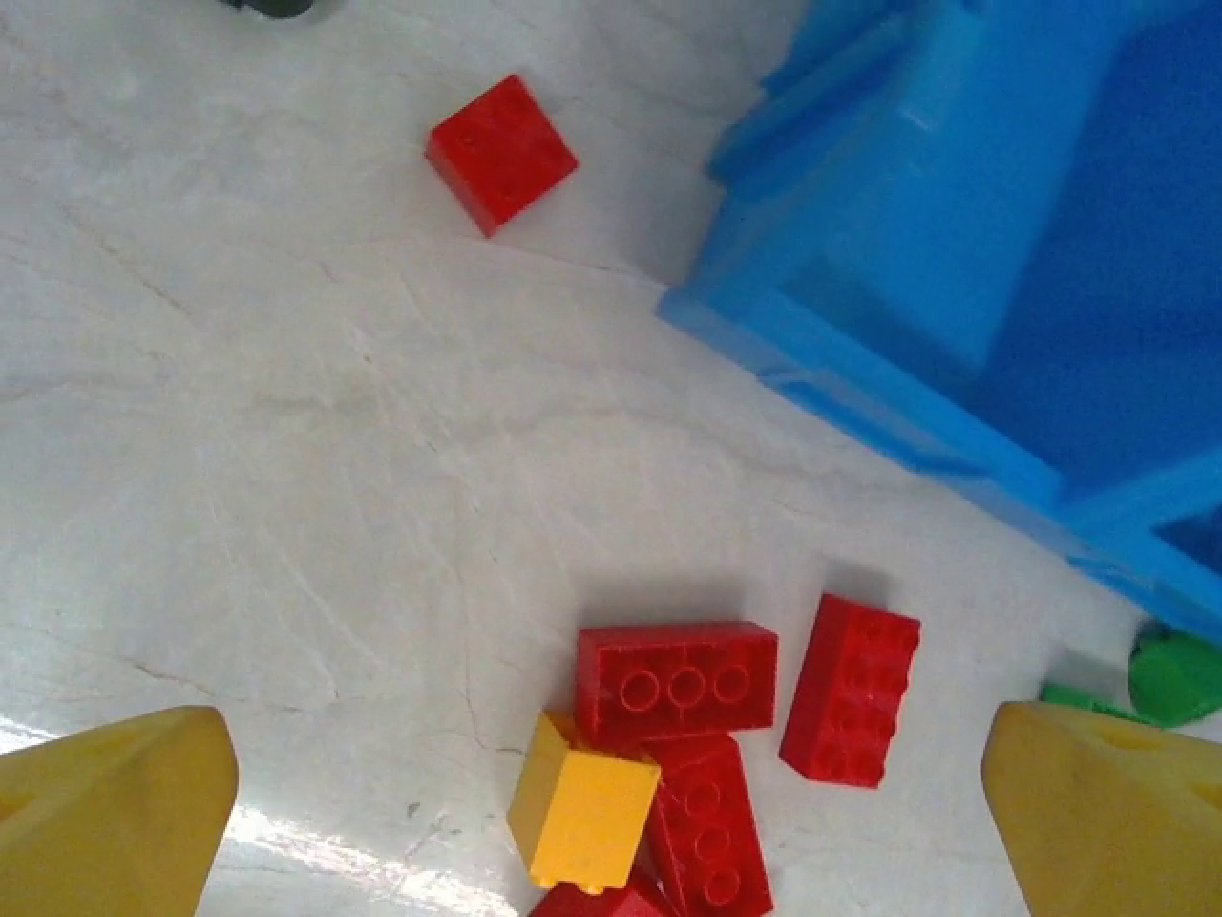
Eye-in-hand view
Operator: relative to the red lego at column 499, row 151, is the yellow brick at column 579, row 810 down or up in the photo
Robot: down
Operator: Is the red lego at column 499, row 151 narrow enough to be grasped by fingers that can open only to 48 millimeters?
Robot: yes
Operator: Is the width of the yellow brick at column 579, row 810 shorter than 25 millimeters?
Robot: no
